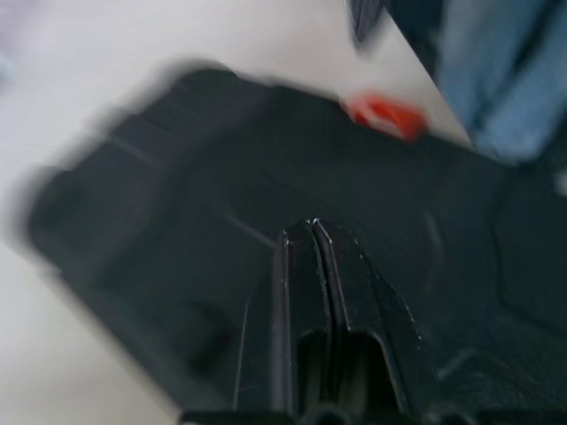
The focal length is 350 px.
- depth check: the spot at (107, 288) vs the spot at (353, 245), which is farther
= spot at (107, 288)
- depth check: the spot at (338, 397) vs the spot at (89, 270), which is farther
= spot at (89, 270)
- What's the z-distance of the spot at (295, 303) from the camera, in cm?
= 6.2
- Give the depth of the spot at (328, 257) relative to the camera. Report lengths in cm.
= 7.1
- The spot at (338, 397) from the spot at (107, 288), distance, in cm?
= 10.0
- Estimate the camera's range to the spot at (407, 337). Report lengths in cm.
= 6.0
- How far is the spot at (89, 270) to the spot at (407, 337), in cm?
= 12.4
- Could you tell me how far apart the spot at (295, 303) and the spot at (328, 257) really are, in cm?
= 1.4
